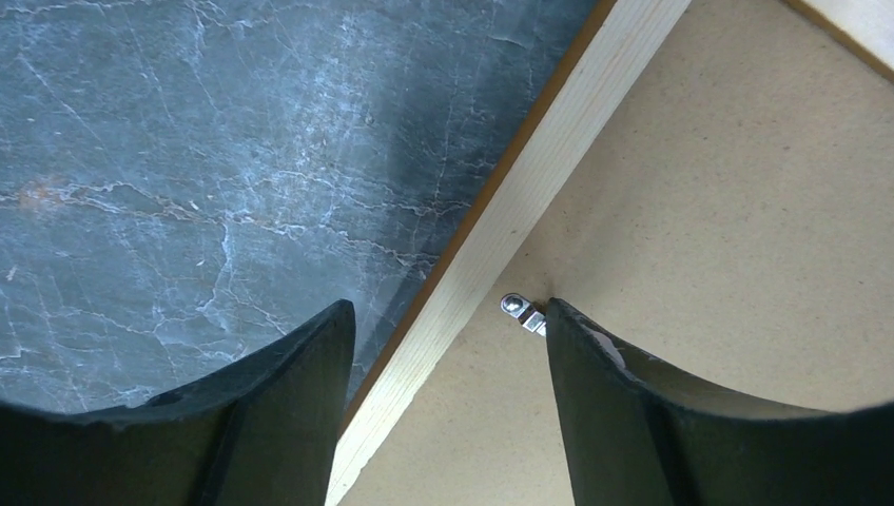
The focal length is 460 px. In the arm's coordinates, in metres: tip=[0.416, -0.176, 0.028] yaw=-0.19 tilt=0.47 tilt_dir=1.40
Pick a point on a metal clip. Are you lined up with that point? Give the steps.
Metal clip: at (517, 306)
Where the gripper would land: (448, 305)
Gap right in the picture ≈ 0.024 m
Gap up in the picture ≈ -0.005 m
Picture right, in the arm's axes = (cos(yaw), sin(yaw)) = (cos(-0.19), sin(-0.19)) = (0.982, -0.189)
Picture up, in the arm's axes = (-sin(yaw), cos(yaw)) = (0.189, 0.982)
Move = gap right × picture right + gap up × picture up = 0.024 × (0.982, -0.189) + (-0.005) × (0.189, 0.982) = (0.023, -0.009) m
Goal = tip + move = (0.416, -0.176) + (0.023, -0.009) = (0.439, -0.185) m
Distance to move = √(0.023² + (-0.009)²) = 0.025 m
Lined up (within 0.02 m)? 0.025 ≥ 0.02, so no
